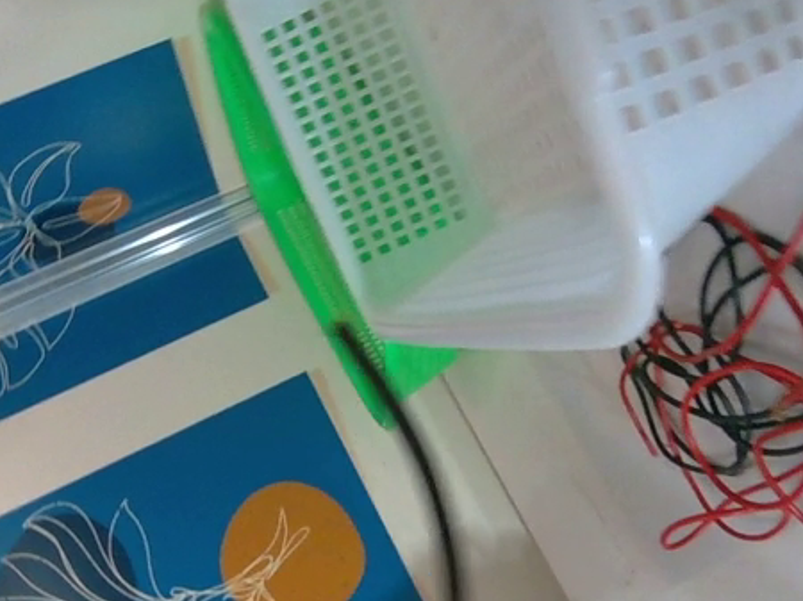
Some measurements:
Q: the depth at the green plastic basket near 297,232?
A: 0.783 metres
